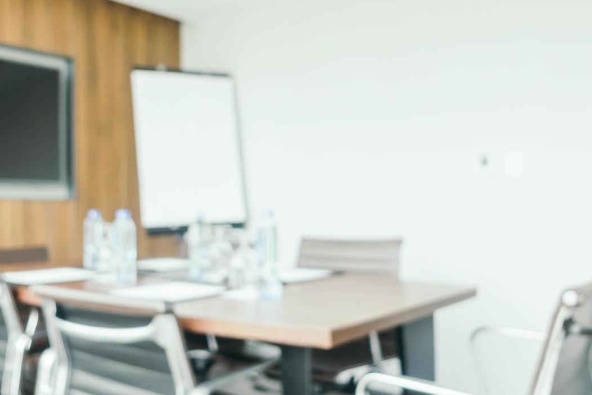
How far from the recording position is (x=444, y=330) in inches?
135

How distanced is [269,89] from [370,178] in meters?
1.16

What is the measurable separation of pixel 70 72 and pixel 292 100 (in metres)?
1.67

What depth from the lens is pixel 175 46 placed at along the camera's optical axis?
16.0ft

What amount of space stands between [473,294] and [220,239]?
46.0 inches

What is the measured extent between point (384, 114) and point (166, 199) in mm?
1705

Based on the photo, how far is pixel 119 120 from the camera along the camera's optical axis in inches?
173

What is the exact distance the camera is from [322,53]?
3.97 metres

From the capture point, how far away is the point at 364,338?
2587 mm

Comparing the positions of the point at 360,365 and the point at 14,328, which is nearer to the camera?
the point at 14,328

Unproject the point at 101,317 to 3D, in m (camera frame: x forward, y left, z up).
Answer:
(1.41, 0.50, -0.31)

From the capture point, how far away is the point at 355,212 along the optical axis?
3.78 metres

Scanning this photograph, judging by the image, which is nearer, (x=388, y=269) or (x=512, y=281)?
(x=388, y=269)

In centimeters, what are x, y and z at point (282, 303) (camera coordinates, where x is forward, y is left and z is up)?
(171, 4, -32)

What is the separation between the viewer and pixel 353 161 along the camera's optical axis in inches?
149

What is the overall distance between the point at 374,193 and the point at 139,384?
8.18 ft

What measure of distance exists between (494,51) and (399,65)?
0.60 m

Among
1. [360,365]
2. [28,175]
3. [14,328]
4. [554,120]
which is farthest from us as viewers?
[28,175]

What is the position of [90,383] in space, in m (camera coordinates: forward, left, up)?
(1.51, 0.56, -0.51)

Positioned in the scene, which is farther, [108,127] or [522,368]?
[108,127]

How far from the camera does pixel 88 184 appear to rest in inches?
164

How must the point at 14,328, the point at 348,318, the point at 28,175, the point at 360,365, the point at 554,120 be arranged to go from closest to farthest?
the point at 348,318, the point at 14,328, the point at 360,365, the point at 554,120, the point at 28,175

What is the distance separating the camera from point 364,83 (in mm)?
3742
